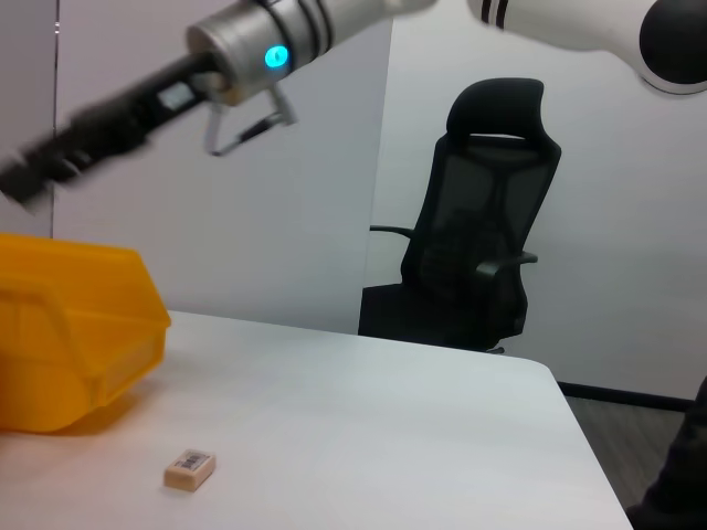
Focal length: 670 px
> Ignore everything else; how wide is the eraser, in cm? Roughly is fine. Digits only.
2
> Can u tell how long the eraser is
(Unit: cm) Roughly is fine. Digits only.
3
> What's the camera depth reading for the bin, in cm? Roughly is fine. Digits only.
46
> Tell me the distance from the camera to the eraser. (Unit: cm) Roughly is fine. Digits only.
44
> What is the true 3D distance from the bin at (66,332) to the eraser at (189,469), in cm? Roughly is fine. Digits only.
12
